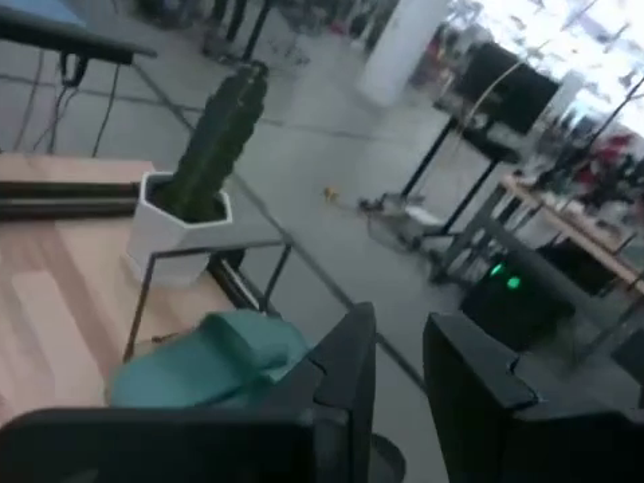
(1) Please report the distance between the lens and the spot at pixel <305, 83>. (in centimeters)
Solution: 522 cm
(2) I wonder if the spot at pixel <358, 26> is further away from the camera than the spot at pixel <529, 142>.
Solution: yep
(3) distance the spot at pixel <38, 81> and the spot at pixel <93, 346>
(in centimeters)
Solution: 278 cm
